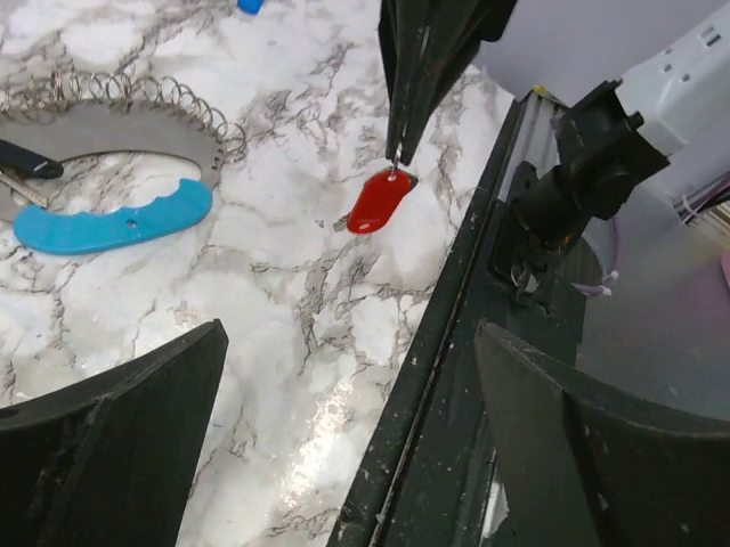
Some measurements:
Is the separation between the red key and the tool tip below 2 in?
nope
